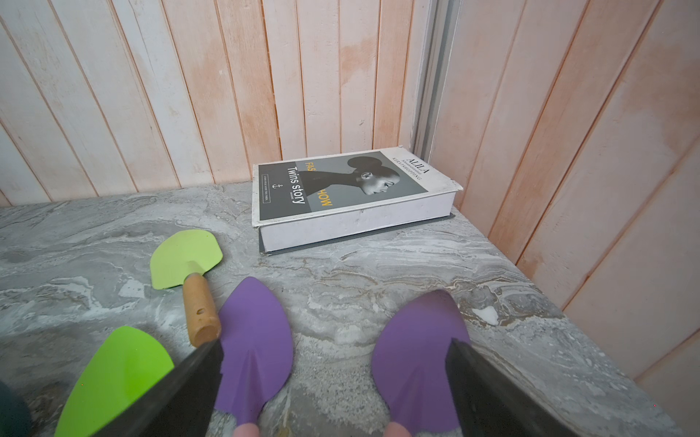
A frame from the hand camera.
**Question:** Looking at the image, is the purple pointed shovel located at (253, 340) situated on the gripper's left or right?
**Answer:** left

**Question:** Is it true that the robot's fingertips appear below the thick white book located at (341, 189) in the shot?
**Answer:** yes

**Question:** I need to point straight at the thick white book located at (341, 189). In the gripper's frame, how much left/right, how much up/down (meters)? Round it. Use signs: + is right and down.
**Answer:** [0.01, 0.03]

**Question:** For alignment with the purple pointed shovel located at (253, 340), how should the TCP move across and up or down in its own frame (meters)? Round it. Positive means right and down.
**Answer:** [-0.07, 0.10]

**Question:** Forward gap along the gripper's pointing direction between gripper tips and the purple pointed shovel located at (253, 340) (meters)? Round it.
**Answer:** 0.08

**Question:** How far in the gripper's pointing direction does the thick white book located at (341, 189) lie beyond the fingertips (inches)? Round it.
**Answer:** 10

